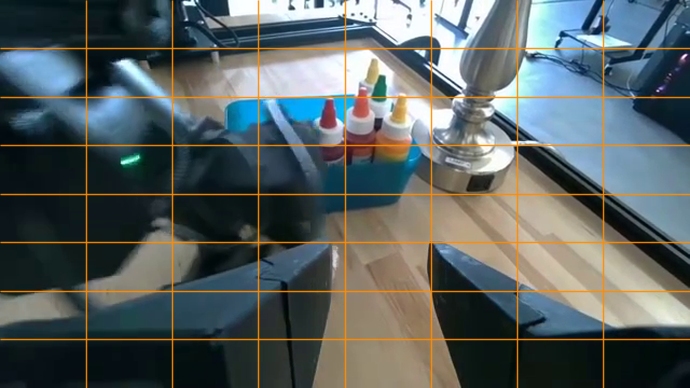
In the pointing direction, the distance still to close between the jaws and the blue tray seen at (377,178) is 23.1 centimeters.
